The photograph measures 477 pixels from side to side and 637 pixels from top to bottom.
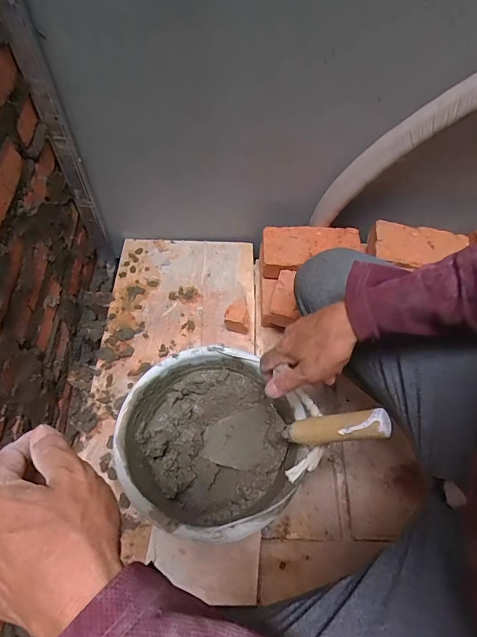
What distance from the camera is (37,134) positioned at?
1.927 feet

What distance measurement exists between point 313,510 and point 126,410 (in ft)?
1.144

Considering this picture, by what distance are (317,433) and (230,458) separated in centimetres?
16.2

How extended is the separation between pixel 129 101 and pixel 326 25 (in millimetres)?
380

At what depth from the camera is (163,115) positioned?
71.3 cm

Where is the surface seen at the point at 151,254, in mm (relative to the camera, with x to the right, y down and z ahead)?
(-195, -142, 844)

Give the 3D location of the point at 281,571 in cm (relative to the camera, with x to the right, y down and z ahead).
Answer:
(6.4, 37.7, 56.4)

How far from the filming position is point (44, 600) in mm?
183

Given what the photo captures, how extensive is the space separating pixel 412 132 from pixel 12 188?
612 mm

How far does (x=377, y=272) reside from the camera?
1.348 ft

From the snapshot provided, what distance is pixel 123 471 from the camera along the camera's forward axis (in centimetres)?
46.7

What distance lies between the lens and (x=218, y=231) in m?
0.900

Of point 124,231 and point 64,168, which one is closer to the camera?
point 64,168

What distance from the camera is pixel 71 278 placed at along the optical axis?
2.437 ft

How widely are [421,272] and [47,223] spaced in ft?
1.845

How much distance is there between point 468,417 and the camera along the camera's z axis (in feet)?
1.301

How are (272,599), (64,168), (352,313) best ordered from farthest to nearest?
(64,168), (272,599), (352,313)

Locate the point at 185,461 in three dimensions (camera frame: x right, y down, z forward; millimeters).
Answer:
(-77, 210, 555)

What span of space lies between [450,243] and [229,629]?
2.574 ft

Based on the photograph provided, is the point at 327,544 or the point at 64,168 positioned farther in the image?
the point at 64,168

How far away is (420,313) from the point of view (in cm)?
35.9

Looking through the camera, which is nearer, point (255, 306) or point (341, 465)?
point (341, 465)

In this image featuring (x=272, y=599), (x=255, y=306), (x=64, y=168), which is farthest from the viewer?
(x=255, y=306)
